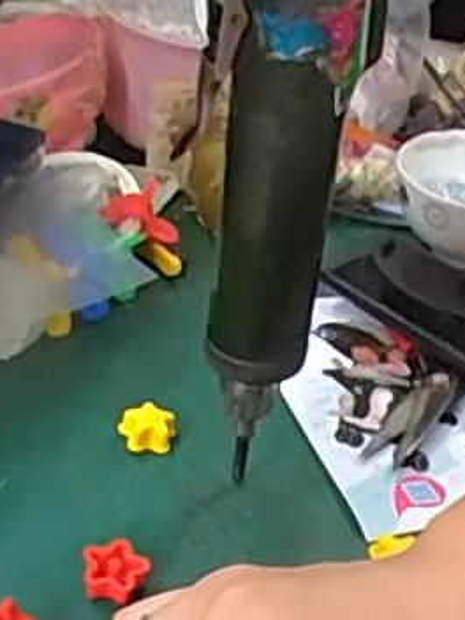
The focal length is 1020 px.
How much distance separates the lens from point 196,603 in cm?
26.9

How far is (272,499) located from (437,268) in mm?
245

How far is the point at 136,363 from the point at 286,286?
6.36 inches

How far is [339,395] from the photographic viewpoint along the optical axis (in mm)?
530

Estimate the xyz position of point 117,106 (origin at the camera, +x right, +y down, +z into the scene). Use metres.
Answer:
(-0.079, -0.137, 0.705)

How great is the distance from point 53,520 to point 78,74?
0.33 meters

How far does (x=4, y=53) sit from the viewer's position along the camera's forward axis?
750 mm

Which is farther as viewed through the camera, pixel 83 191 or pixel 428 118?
pixel 428 118

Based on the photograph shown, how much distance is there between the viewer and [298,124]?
0.35 meters

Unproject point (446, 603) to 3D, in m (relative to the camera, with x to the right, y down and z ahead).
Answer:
(0.056, 0.077, 0.266)

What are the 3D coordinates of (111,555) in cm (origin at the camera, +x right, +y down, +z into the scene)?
(-4.8, 9.8, 39.7)

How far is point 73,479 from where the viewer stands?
45.4 cm

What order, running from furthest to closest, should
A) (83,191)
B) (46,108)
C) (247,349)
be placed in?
(46,108) > (83,191) > (247,349)

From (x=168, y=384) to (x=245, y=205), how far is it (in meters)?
0.17

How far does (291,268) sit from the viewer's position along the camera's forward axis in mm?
392

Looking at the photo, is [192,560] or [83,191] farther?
[83,191]

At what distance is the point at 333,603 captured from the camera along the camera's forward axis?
0.855 ft

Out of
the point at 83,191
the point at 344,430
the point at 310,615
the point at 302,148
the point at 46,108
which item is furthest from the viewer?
the point at 46,108

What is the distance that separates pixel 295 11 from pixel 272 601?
184mm

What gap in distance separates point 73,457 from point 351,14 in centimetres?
23.4

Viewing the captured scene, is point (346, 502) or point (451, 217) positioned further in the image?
point (451, 217)

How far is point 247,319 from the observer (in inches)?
15.70

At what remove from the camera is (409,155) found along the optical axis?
671mm
